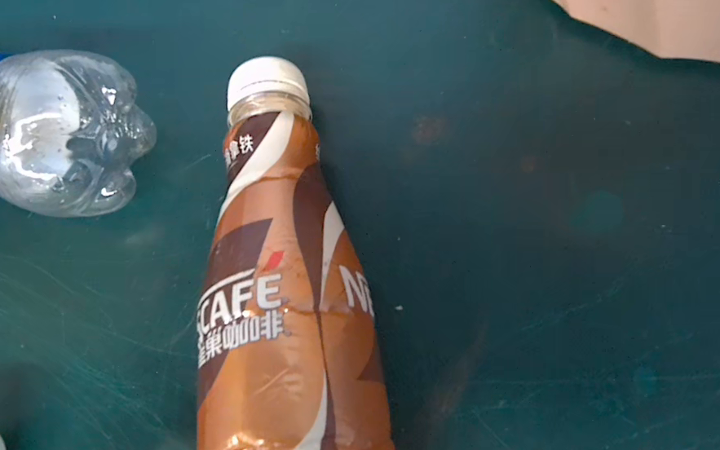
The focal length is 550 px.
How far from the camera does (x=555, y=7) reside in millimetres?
224

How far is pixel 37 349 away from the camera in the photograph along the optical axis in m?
0.23

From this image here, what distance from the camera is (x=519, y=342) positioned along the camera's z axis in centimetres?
19.5

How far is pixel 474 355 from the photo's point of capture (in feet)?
0.65

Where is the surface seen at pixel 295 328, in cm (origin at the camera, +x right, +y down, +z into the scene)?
(-1.8, 2.6, 15.5)

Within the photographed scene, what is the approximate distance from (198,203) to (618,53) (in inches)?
7.04

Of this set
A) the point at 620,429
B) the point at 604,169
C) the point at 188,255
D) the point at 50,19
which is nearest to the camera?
the point at 620,429

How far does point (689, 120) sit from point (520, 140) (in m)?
0.06

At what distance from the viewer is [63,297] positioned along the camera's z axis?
0.772 ft

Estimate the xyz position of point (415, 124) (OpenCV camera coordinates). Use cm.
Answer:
(2.2, -3.9, 22.3)

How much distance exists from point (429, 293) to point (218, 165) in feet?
0.34

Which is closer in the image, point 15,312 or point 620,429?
point 620,429

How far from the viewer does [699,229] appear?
193mm

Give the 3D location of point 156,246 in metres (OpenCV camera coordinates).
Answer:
(-0.087, 0.008, 0.233)

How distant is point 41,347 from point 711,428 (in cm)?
24.8

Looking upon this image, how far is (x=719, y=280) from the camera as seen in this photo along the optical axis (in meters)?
0.19

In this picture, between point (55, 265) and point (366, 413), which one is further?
point (55, 265)

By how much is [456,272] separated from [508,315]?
0.02 m

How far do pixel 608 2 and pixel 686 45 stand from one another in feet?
0.10

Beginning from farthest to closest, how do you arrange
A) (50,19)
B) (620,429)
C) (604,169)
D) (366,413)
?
1. (50,19)
2. (604,169)
3. (620,429)
4. (366,413)

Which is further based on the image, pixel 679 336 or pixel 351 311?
pixel 679 336

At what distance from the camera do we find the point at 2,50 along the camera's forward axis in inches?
11.07

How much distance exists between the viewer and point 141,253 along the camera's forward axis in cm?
23.3
